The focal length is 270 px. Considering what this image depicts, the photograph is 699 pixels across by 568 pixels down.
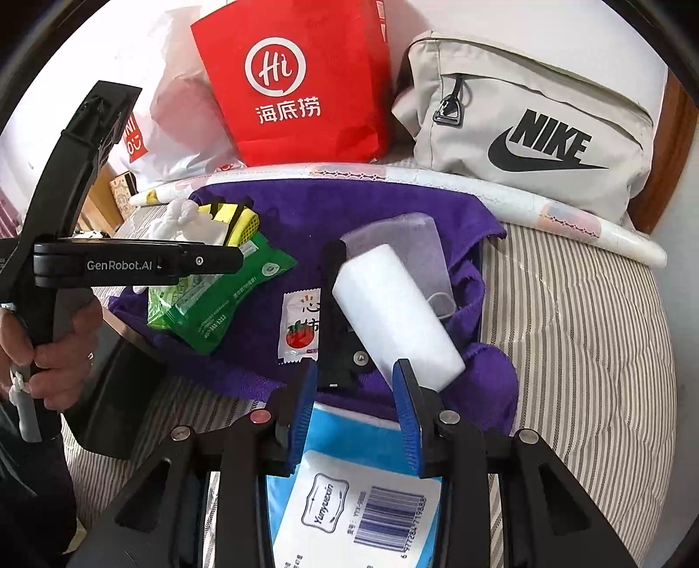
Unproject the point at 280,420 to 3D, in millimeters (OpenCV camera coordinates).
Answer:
(-24, 39, 77)

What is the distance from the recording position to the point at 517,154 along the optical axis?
0.679 ft

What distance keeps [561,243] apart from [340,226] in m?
0.243

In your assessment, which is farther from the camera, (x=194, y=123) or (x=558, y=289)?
(x=194, y=123)

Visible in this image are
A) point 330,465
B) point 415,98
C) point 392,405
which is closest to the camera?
point 330,465

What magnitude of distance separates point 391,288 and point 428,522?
12.2 centimetres

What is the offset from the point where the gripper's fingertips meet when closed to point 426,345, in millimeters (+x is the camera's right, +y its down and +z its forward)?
(35, -12, 4)

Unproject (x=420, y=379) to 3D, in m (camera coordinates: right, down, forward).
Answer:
(0.033, 0.042, 0.129)

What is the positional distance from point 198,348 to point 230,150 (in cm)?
34.5

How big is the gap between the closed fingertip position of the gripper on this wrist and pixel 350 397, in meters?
0.050

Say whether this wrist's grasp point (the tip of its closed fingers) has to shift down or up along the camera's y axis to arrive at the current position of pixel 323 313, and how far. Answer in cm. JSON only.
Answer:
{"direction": "up", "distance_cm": 2.4}

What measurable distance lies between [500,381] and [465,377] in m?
0.022

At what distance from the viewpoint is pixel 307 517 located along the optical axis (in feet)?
0.288

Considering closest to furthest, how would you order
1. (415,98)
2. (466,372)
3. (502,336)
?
(466,372) → (502,336) → (415,98)

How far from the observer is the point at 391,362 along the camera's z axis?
14.2 centimetres

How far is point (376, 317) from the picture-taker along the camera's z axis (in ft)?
0.489

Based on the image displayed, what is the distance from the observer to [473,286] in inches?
6.44

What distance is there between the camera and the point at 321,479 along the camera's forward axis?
0.322 feet

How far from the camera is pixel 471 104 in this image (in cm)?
20.3

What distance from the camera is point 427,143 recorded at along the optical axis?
257 millimetres

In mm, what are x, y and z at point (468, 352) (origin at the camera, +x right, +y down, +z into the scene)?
(65, 32, 143)

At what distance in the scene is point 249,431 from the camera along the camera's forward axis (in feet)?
0.227

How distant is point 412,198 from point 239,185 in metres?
0.204

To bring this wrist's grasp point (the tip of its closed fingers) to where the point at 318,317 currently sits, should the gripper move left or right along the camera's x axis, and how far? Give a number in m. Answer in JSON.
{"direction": "left", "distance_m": 0.028}

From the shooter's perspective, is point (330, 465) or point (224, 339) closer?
point (330, 465)

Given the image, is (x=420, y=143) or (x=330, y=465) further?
(x=420, y=143)

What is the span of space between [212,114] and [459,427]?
479 millimetres
